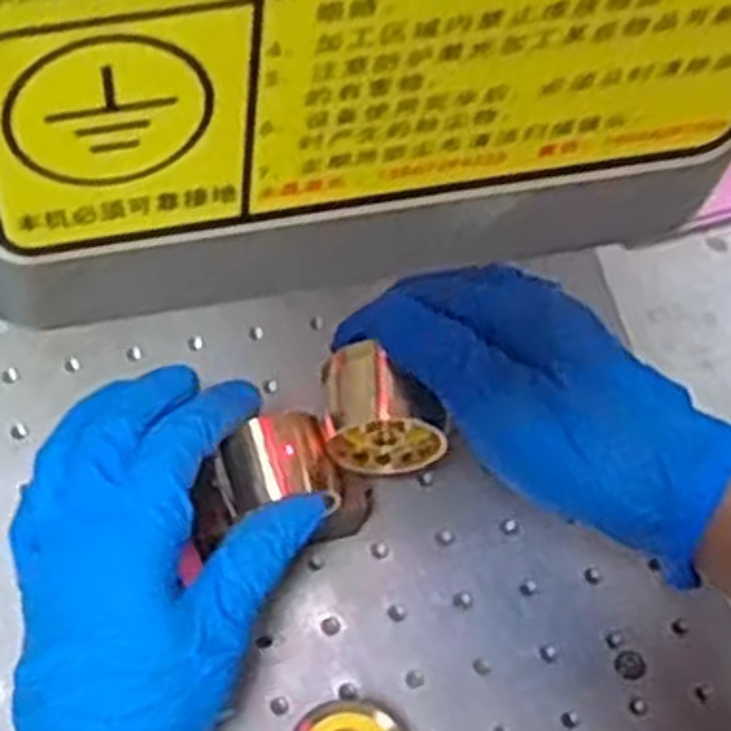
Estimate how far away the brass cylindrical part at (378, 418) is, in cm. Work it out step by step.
Opposite edges: (370, 340), (370, 480)
True size ≈ 4.6 cm
Apparent size = 480 − 340 = 140 px
Focal length ≈ 1160 px
Distance = focal length × true size ÷ apparent size = 1160 × 4.6 ÷ 140 = 38.1 cm
